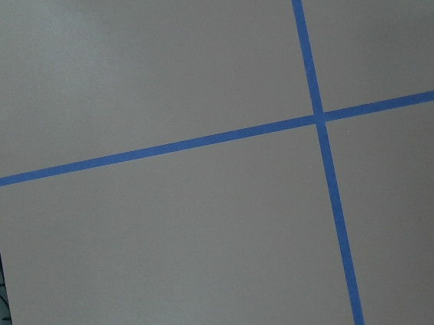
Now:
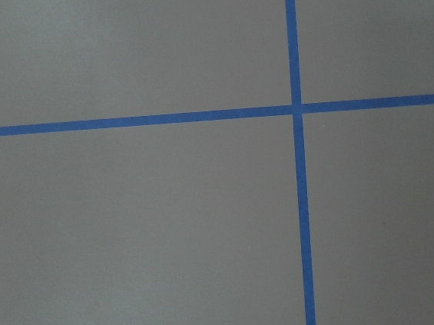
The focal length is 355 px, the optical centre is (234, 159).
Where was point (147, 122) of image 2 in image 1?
[175, 148]
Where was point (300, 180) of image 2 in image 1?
[331, 187]
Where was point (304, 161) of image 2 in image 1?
[333, 168]
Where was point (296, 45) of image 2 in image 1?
[311, 56]
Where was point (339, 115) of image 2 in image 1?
[362, 119]
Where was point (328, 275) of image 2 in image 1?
[372, 277]
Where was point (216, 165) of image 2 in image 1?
[247, 181]
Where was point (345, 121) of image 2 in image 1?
[369, 124]
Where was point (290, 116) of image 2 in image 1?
[314, 125]
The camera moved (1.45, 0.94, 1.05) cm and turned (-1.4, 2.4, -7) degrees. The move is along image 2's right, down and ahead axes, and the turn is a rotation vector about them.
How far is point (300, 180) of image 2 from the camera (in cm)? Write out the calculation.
In image 1: (331, 187)
Lens distortion: small
Corrected for the turn = (331, 187) rotated by (1.4, -2.4, 7) degrees = (312, 189)
Disparity in x = 312 − 300 = 12 px
Pixels from centre = 312 − 234 = 78 px
Depth = (focal length × move right − pixels from centre × move ahead) / disparity = (355 × 1.45 − 78 × 1.05) / 12 = (514.75 − 81.9) / 12 = 432.85 / 12 = 36.1 cm
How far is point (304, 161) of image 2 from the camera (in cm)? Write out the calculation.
In image 1: (333, 168)
Lens distortion: small
Corrected for the turn = (333, 168) rotated by (1.4, -2.4, 7) degrees = (316, 170)
Disparity in x = 316 − 304 = 12 px
Pixels from centre = 316 − 234 = 82 px
Depth = (focal length × move right − pixels from centre × move ahead) / disparity = (355 × 1.45 − 82 × 1.05) / 12 = (514.75 − 86.1) / 12 = 428.65 / 12 = 35.7 cm
